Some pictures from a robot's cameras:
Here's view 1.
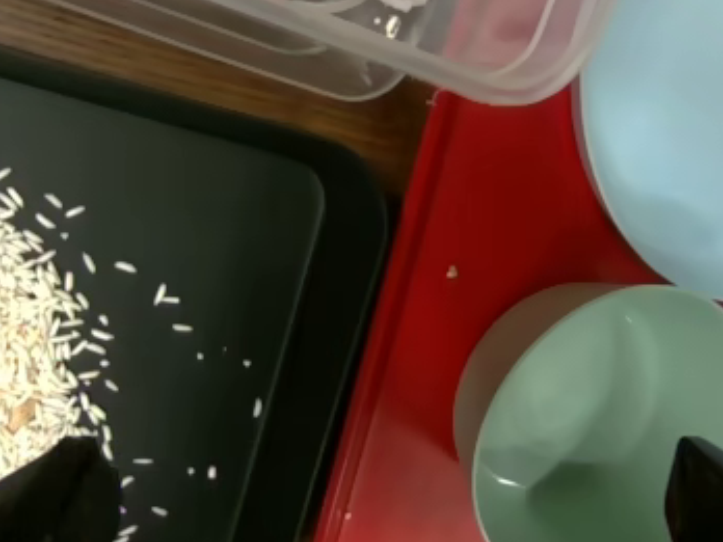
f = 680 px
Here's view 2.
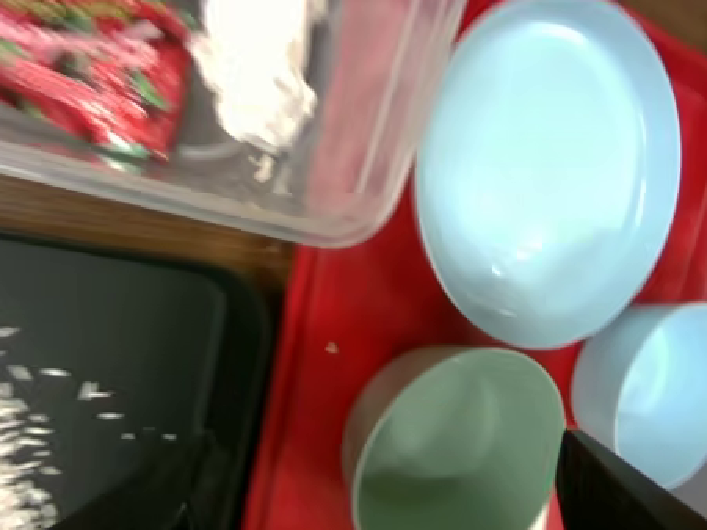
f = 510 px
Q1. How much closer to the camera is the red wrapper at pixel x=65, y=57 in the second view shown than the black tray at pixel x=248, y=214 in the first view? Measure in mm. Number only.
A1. 53

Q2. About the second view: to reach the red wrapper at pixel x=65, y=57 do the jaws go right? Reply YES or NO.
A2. NO

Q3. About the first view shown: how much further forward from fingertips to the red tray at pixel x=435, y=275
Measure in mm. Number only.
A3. 147

